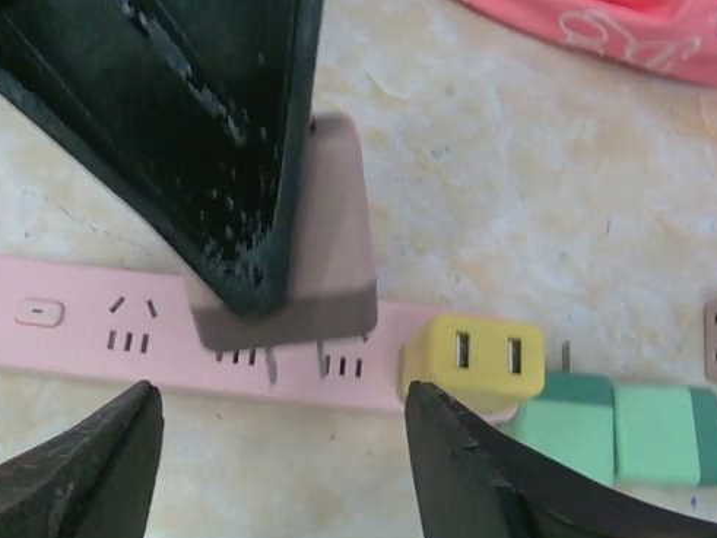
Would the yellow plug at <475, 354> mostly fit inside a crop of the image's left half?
no
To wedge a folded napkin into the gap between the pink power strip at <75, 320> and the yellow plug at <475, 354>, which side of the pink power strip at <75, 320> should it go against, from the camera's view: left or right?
right
